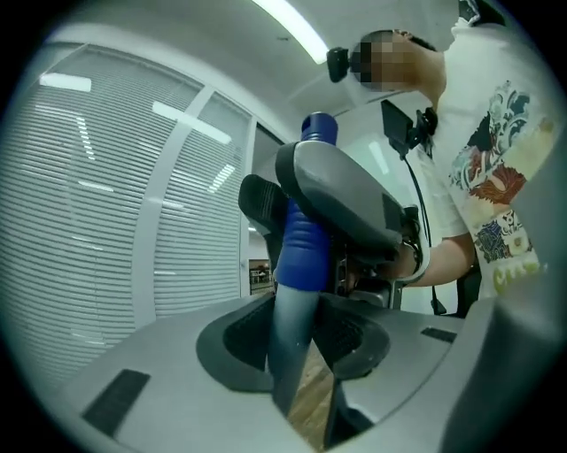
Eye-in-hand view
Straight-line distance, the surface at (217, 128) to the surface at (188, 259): 86.0 centimeters.
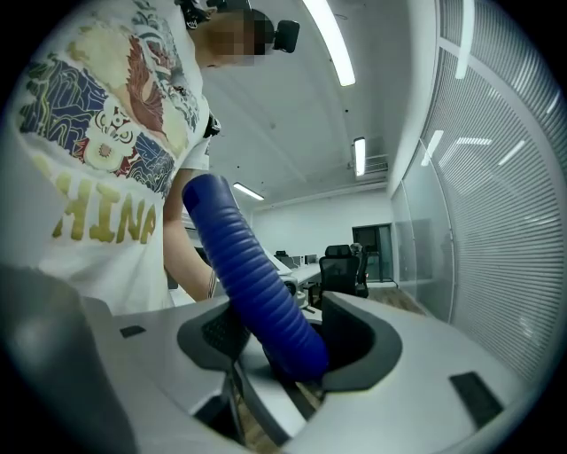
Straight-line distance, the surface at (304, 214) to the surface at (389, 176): 312.5 centimeters.
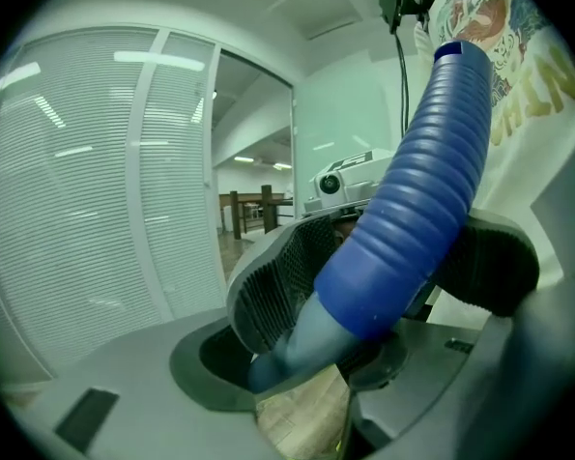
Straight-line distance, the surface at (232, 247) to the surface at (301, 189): 261.6 centimeters.
